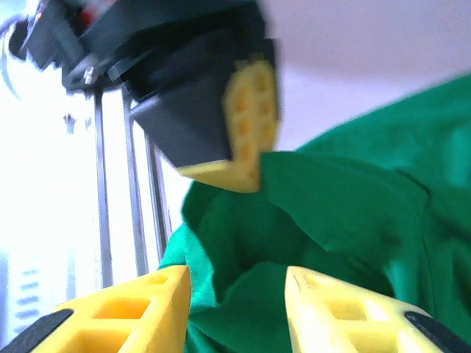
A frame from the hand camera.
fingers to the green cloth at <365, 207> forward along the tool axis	52 millimeters
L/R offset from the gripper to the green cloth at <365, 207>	Right: 63 millimeters
